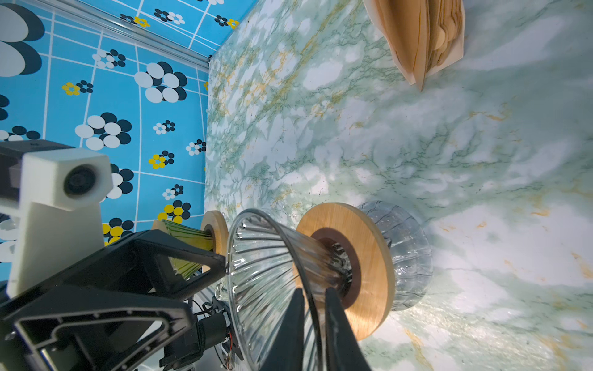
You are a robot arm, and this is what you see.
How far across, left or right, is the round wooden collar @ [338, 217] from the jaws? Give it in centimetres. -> right: 2.2 cm
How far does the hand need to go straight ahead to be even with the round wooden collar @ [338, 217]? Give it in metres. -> about 0.074 m
